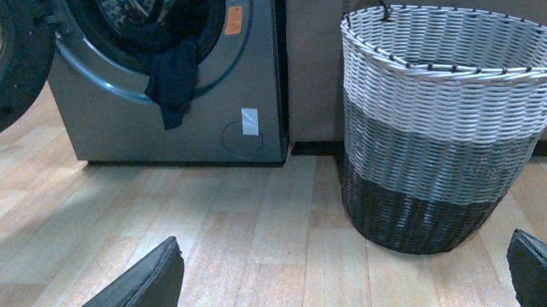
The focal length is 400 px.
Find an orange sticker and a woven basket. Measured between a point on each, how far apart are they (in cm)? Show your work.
Orange sticker: pixel (235, 14), depth ≈ 89.8 cm
Woven basket: pixel (454, 90), depth ≈ 60.9 cm
Gap in the image plane ≈ 44.4 cm
Depth gap = 89.8 - 60.9 = 28.9 cm
Total distance = √(gap in the image plane² + depth gap²) = √(44.4² + 28.9²) = 53.0 cm
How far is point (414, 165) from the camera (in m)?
0.71
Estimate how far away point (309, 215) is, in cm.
95.4
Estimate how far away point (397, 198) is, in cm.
76.1
